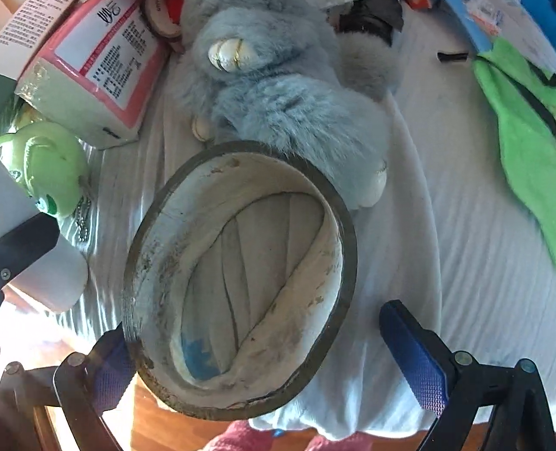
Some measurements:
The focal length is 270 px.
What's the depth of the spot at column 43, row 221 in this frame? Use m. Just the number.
0.084
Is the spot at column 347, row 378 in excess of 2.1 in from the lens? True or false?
True
